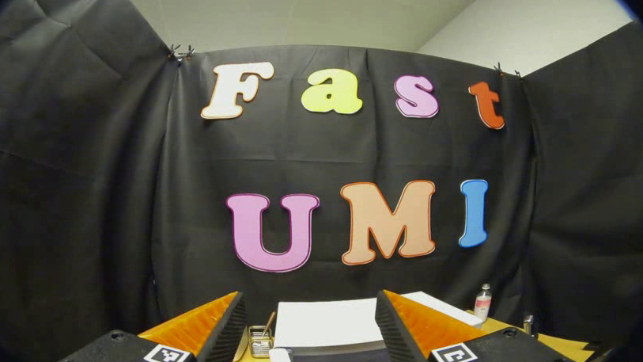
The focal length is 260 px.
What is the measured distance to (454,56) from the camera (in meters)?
1.929

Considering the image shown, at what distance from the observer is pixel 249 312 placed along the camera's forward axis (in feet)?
2.420

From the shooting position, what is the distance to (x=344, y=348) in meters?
0.364

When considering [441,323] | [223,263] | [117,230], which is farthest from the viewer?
[223,263]

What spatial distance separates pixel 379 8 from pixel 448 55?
2.819 feet

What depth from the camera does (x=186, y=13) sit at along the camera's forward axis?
1.500 m

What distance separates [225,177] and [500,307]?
4.485ft

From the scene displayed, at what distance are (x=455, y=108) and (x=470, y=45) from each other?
1542mm

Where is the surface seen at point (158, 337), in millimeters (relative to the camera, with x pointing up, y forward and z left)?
(-86, 79, 77)

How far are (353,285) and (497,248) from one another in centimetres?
62.3

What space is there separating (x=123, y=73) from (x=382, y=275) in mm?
1160

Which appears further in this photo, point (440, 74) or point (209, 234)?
point (440, 74)

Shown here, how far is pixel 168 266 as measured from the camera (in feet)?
2.297

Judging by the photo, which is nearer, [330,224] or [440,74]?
[330,224]

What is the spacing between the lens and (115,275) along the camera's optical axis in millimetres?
508

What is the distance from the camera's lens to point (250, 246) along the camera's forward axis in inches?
30.58

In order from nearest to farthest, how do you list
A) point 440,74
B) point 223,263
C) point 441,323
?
1. point 441,323
2. point 223,263
3. point 440,74

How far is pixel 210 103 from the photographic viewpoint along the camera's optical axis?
866 mm

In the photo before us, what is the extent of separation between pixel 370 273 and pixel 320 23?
7.924 feet

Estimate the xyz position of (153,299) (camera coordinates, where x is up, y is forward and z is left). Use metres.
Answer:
(-0.476, 0.646, 0.586)

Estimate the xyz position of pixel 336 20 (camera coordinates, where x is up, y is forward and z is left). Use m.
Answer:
(1.757, 1.975, -0.163)

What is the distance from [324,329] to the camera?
42.7cm
